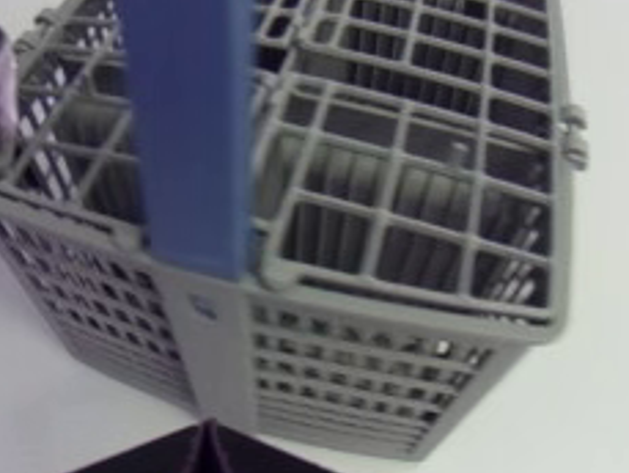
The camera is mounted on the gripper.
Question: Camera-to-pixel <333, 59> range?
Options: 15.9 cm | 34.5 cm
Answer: 15.9 cm

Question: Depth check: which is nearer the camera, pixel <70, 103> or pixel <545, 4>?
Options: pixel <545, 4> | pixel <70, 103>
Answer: pixel <70, 103>

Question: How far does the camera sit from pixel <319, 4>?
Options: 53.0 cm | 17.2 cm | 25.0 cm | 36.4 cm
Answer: 17.2 cm

